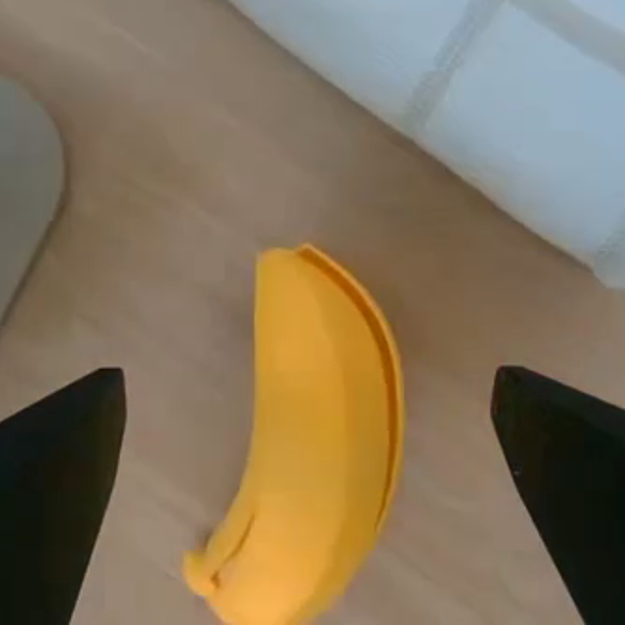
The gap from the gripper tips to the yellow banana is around 3 cm.
